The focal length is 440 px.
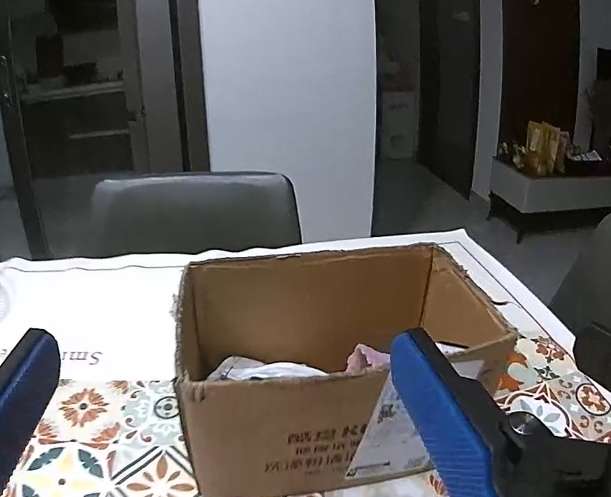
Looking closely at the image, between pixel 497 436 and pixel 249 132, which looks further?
pixel 249 132

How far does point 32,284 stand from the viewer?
58.7 centimetres

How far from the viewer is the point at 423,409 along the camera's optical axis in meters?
0.11

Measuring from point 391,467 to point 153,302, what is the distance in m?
0.38

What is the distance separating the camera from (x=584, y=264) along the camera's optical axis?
57.3cm

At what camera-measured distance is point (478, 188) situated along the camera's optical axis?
2.74 metres

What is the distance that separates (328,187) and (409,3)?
2.61 meters

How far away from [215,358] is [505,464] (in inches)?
14.30

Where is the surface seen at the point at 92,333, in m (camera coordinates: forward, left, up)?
(0.496, 0.259, -0.111)

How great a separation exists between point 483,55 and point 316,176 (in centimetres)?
169.2

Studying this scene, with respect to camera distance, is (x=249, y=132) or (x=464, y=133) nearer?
(x=249, y=132)

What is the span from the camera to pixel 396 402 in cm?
27.9

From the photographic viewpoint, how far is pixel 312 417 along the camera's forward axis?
0.884ft

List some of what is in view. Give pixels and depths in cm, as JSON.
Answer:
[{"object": "table", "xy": [152, 449], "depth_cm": 35.6}]

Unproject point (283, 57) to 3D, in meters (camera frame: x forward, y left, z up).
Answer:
(1.331, 0.056, 0.611)

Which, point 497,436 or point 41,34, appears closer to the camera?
point 497,436

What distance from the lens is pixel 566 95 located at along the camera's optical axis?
235.1 cm

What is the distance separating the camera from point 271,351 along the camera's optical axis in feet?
1.38
